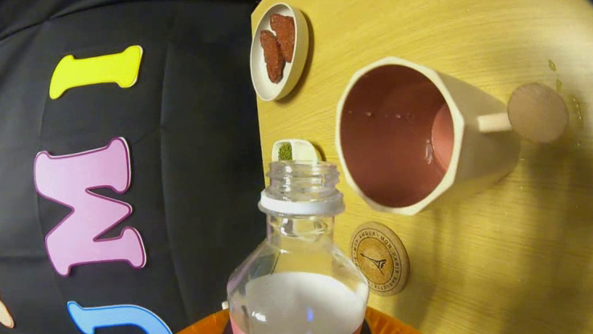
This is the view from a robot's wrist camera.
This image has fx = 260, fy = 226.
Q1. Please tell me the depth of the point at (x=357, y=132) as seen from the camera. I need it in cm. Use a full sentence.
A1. The camera sees the point at (x=357, y=132) at a depth of 16.9 cm.

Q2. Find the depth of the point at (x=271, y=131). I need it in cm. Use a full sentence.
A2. The estimated depth of the point at (x=271, y=131) from the camera is 53.1 cm.

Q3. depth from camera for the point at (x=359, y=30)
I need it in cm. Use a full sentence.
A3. The camera sees the point at (x=359, y=30) at a depth of 28.2 cm.

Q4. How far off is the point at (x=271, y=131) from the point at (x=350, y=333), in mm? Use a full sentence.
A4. In the real scene, the point at (x=350, y=333) and the point at (x=271, y=131) are separated by 481 mm, point to point.

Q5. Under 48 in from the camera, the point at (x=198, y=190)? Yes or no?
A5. yes

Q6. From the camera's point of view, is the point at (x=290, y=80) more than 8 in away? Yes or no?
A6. yes

